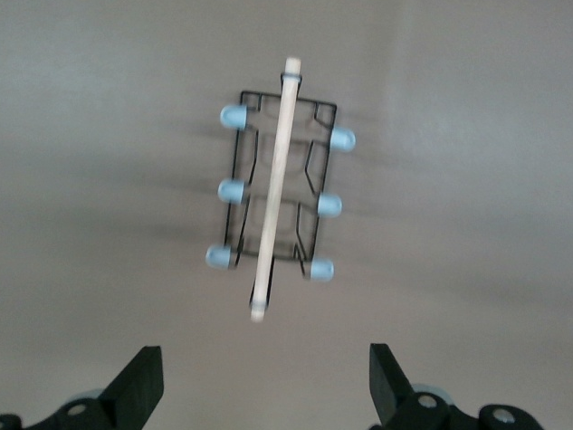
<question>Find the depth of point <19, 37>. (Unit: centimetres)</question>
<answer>Approx. 46.1 cm</answer>
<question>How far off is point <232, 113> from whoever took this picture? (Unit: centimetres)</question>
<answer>Approx. 33.6 cm</answer>
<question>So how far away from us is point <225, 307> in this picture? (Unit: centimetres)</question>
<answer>Approx. 53.5 cm</answer>
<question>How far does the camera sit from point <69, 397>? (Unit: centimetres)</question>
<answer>Approx. 56.2 cm</answer>
